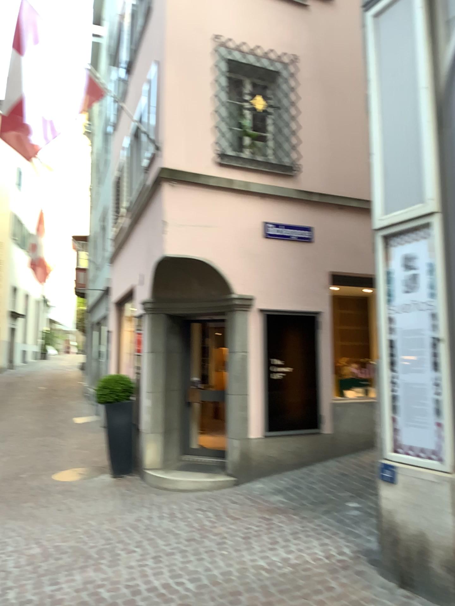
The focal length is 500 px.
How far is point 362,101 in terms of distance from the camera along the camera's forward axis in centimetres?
483

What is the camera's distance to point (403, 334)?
3.38m

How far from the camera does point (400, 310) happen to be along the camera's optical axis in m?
3.39

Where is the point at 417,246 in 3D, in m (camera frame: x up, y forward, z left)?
(0.33, 3.33, -1.27)

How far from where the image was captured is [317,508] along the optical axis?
4.75m

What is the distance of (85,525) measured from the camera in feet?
14.5

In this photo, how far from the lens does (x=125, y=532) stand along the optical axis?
4246 mm

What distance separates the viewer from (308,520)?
4.41 m

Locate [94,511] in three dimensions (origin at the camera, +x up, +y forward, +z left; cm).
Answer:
(-207, 482, 127)

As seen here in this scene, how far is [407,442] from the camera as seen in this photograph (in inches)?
130

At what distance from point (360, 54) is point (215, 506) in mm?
4478

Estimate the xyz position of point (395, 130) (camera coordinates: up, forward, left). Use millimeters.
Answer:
(1156, 3486, -1176)

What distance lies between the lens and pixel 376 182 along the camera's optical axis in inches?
139

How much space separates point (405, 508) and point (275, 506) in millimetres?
1922

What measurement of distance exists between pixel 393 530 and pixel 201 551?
144 cm

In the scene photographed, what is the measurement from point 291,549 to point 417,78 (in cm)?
349
